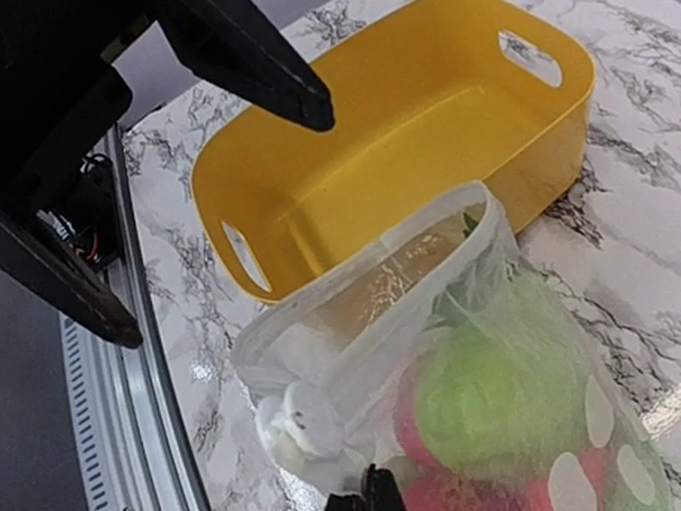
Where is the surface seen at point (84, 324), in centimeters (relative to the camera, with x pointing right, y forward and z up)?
(-5.1, 9.4, -1.4)

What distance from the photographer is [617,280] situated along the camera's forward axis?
1.179 feet

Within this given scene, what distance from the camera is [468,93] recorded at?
19.67 inches

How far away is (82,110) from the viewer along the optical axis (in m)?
0.142

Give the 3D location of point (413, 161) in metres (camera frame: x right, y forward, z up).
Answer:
(0.070, 0.486, 0.090)

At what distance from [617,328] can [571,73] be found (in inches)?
7.90

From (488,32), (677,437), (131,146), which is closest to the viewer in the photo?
(677,437)

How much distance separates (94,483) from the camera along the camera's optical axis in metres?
0.435

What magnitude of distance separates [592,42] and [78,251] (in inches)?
26.07

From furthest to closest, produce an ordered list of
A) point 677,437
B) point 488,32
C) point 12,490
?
point 12,490 > point 488,32 > point 677,437

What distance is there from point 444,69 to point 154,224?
0.375 metres

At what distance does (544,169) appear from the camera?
347mm

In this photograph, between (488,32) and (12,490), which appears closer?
(488,32)

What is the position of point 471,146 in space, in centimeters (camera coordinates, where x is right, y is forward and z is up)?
(12.4, 46.9, 10.2)

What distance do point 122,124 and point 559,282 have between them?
2.323 ft

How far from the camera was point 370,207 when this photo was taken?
0.476 metres

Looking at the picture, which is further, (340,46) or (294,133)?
(294,133)

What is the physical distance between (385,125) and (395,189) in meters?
0.079

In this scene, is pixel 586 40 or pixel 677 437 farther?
pixel 586 40

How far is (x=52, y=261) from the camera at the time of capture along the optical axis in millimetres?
96

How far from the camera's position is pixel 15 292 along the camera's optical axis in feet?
2.086

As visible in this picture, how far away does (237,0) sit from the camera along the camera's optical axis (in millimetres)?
103

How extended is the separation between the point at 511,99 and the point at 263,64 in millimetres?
415
